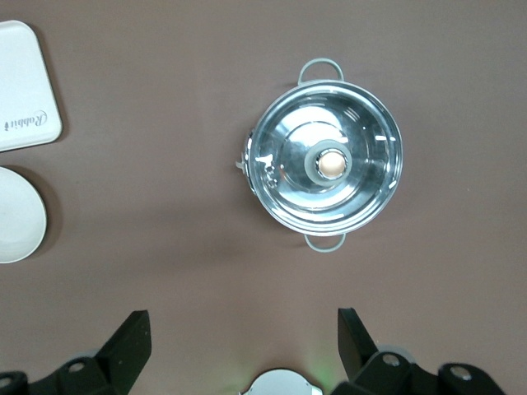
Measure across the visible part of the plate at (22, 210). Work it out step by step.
True size ≈ 16.6 cm
Edge pixels: (23, 178), (23, 258)
Apparent size = 258 − 178 = 80 px
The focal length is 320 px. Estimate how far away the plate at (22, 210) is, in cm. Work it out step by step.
Depth = focal length × true size ÷ apparent size = 320 × 16.6 ÷ 80 = 66.4 cm
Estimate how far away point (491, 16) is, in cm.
57.4
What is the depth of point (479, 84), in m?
0.595
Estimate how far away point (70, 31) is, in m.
0.583
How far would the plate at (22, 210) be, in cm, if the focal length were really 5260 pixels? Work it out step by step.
Depth = focal length × true size ÷ apparent size = 5260 × 16.6 ÷ 80 = 1091.5 cm
